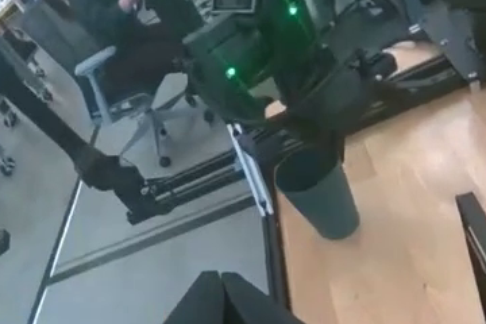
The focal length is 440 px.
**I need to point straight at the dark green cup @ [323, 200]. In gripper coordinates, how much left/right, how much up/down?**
Right by 5.7 inches, down by 3.9 inches.

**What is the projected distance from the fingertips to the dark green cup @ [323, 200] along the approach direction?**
15.2 inches.

